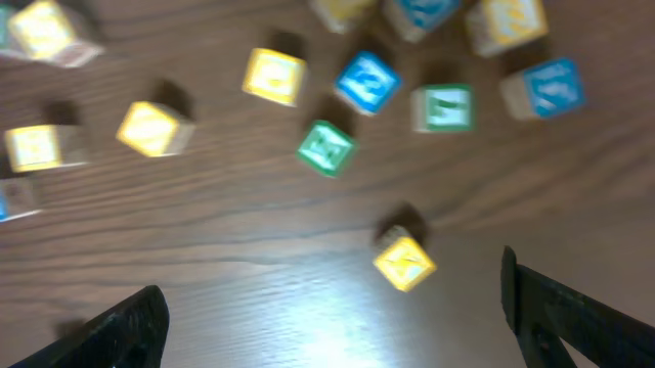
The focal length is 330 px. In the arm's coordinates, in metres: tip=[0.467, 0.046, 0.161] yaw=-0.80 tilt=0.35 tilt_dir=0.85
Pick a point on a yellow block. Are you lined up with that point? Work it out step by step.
Yellow block: at (403, 264)
Going straight down, the gripper lands at: (331, 210)
Error right in the picture ≈ 0.051 m
Error up in the picture ≈ -0.033 m
Picture right, in the arm's axes = (cos(yaw), sin(yaw)) = (cos(-0.80), sin(-0.80)) = (0.697, -0.717)
Picture up, in the arm's axes = (-sin(yaw), cos(yaw)) = (0.717, 0.697)
Move = error right · picture right + error up · picture up = 0.051 · (0.697, -0.717) + (-0.033) · (0.717, 0.697) = (0.012, -0.060) m
New position = tip + move = (0.467, 0.046) + (0.012, -0.060) = (0.479, -0.014) m
Distance to move = √(0.012² + (-0.060)²) = 0.061 m
Lined up (within 0.02 m)? 0.061 ≥ 0.02, so no
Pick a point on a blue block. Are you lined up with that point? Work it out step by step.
Blue block: at (554, 83)
Going straight down, the gripper lands at: (331, 210)
Error right in the picture ≈ 0.147 m
Error up in the picture ≈ 0.093 m
Picture right, in the arm's axes = (cos(yaw), sin(yaw)) = (cos(-0.80), sin(-0.80)) = (0.697, -0.717)
Picture up, in the arm's axes = (-sin(yaw), cos(yaw)) = (0.717, 0.697)
Move = error right · picture right + error up · picture up = 0.147 · (0.697, -0.717) + 0.093 · (0.717, 0.697) = (0.169, -0.041) m
New position = tip + move = (0.467, 0.046) + (0.169, -0.041) = (0.636, 0.005) m
Distance to move = √(0.169² + (-0.041)²) = 0.174 m
Lined up (within 0.02 m)? 0.174 ≥ 0.02, so no
